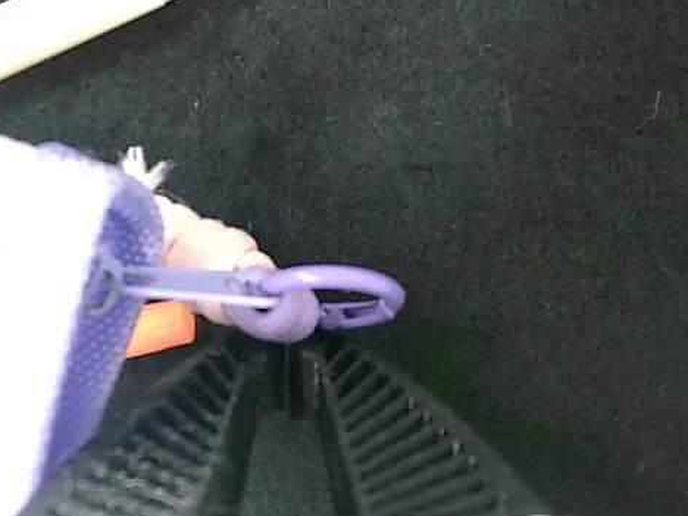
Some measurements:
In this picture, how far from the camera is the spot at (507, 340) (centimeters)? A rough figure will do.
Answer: 14 centimeters.
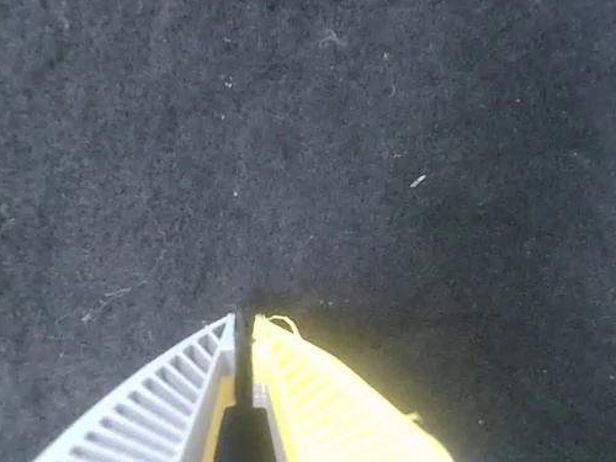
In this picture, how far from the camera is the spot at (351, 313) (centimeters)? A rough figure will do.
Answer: 14 centimeters.
